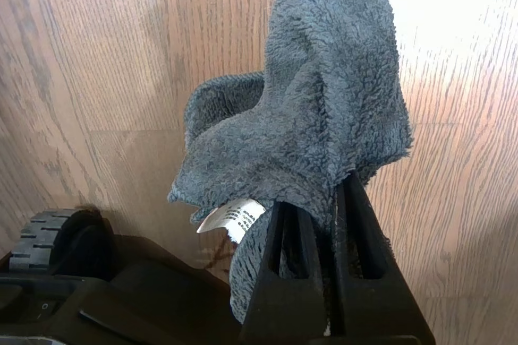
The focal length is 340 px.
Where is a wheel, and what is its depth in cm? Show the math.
Position in the image: (65, 246)
Edges: (20, 238), (112, 245)
Apparent size = √((112 − 20)² + (245 − 238)²) = 92 px
True size ≈ 12.3 cm
Distance from the camera = focal length × true size ÷ apparent size = 340 × 12.3 ÷ 92 = 45.5 cm
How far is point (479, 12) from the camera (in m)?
0.39
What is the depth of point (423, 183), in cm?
49.0
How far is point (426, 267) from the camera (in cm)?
56.1
